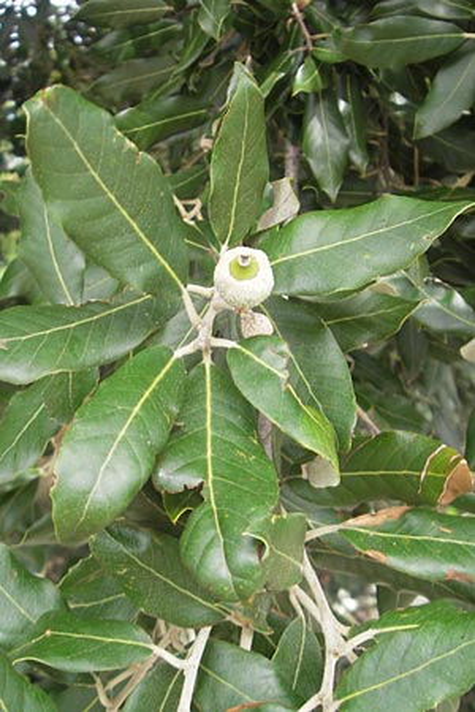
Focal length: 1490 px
**What is the depth value of the spot at pixel column 129, row 181?
A. 15.4 centimeters
B. 32.2 centimeters
C. 22.3 centimeters
D. 46.5 centimeters**
B.

**Could you estimate how far the young acorn seen at column 243, row 277 is from the camera?
A. 68.7 centimeters
B. 145.1 centimeters
C. 32.5 centimeters**
C.

**The shaded leaf seen at column 224, row 484 is how far from the camera?
A. 31.9 centimeters
B. 17.5 centimeters**
A.

**Tell me the distance between the camera and the spot at pixel column 186, row 312.
A. 35.8 centimeters
B. 62.2 centimeters**
A.

